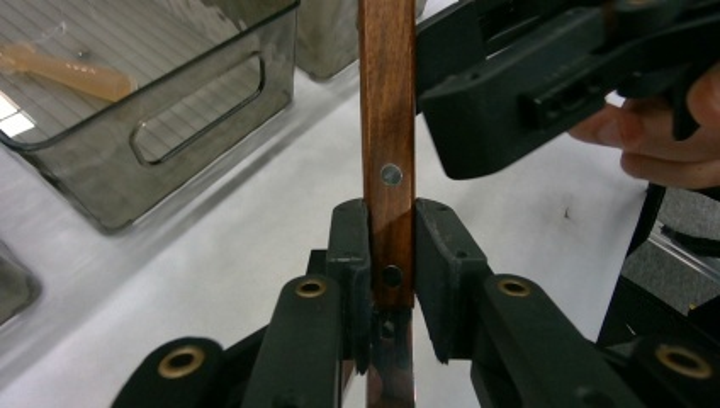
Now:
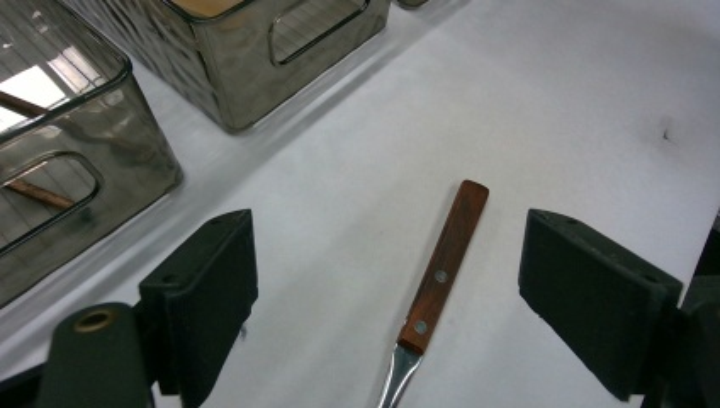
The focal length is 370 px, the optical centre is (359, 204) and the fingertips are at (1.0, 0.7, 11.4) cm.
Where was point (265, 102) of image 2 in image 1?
[142, 201]
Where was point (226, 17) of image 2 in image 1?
[63, 139]
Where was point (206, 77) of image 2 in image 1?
[58, 188]
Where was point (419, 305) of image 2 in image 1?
out of view
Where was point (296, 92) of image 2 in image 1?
[186, 181]
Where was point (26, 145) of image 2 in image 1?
out of view
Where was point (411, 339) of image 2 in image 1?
out of view
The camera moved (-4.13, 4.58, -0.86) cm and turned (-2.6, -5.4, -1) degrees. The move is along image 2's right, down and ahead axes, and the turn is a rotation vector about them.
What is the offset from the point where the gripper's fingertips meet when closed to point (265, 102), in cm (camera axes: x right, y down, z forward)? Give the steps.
Match in image 1: (142, 201)
Lens distortion: small
Without the rotation = (142, 201) rotated by (2.6, 5.4, 1) degrees = (186, 181)
Disparity in x = 186 - 265 = -79 px
Pixels from centre = 186 - 359 = -173 px
Depth = (focal length * move right - pixels from centre * move ahead) / disparity = (370 * (-4.13) - (-173) * (-0.86)) / (-79) = (-1528.1 - 148.78) / (-79) = -1676.88 / (-79) = 21.2 cm
Right of the camera = (x - centre x) * depth / focal length = (265 - 359) * 21.2 / 370 = -5.4 cm
Down from the camera = (y - centre y) * depth / focal length = (102 - 204) * 21.2 / 370 = -5.8 cm
Offset = (right, down, depth) - fingertips = (-5.4, -5.8, 21.2) - (1.0, 0.7, 11.4) = (-6.4, -6.5, 9.8) cm
Between the fingers? no
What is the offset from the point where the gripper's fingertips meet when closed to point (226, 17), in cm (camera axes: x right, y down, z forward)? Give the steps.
Match in image 1: (63, 139)
Lens distortion: small
Without the rotation = (63, 139) rotated by (2.6, 5.4, 1) degrees = (115, 122)
Disparity in x = 115 - 226 = -111 px
Pixels from centre = 115 - 359 = -244 px
Depth = (focal length * move right - pixels from centre * move ahead) / disparity = (370 * (-4.13) - (-244) * (-0.86)) / (-111) = (-1528.1 - 209.84) / (-111) = -1737.94 / (-111) = 15.7 cm
Right of the camera = (x - centre x) * depth / focal length = (226 - 359) * 15.7 / 370 = -5.6 cm
Down from the camera = (y - centre y) * depth / focal length = (17 - 204) * 15.7 / 370 = -7.9 cm
Offset = (right, down, depth) - fingertips = (-5.6, -7.9, 15.7) - (1.0, 0.7, 11.4) = (-6.6, -8.6, 4.3) cm
Between the fingers? no
